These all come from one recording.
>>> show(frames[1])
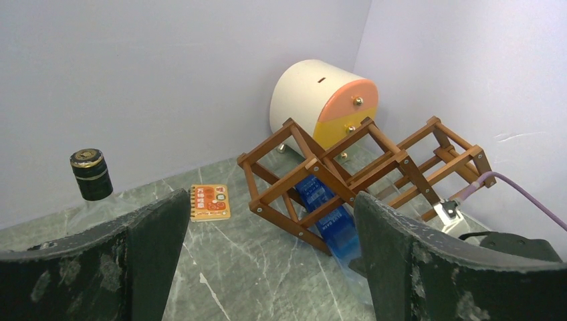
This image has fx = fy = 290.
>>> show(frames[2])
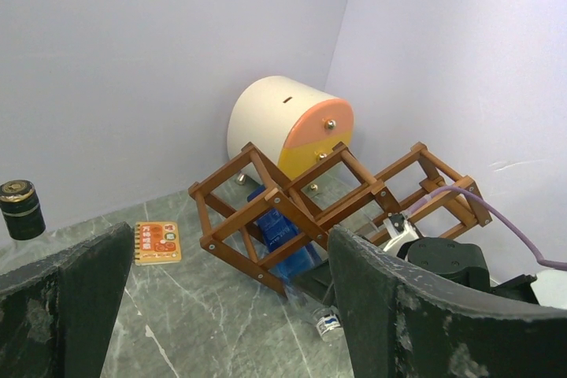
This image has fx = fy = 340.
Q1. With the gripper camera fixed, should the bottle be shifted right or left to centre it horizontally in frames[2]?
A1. Right.

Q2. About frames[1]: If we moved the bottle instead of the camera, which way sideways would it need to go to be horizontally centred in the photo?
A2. Right.

